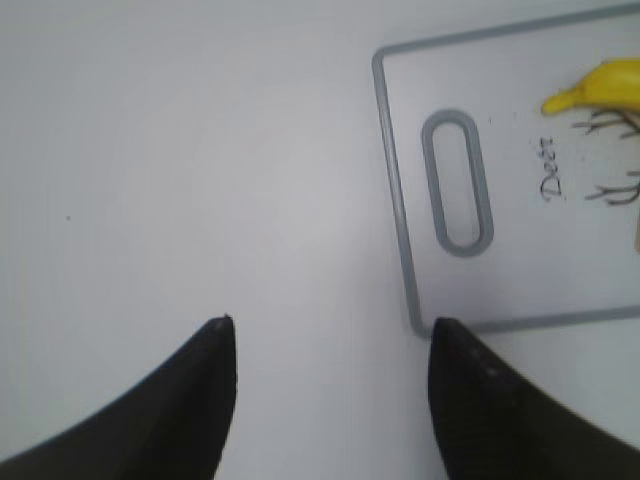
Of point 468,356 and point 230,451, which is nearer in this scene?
point 468,356

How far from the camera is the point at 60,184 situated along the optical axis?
0.39 metres

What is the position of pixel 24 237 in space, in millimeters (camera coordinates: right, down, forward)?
(-238, 10, 396)

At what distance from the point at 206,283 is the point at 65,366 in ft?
0.43

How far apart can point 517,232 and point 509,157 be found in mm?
54

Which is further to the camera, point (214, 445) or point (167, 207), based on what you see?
point (167, 207)

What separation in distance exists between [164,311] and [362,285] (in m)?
0.15

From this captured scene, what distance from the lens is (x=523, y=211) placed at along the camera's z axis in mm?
349

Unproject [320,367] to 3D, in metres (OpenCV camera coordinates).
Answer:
(-0.002, 0.106, 0.367)

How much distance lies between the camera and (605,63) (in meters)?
0.33

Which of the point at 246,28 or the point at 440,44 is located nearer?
the point at 440,44

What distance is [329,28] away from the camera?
1.225 ft

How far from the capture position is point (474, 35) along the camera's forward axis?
1.165 feet

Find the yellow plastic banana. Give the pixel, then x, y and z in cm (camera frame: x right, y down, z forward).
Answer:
(606,87), at (18.6, -9.0, 32.4)

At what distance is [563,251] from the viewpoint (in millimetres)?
345

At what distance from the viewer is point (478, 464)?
3.48 inches

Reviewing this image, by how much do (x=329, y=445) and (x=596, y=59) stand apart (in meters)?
0.34

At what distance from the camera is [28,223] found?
396 millimetres
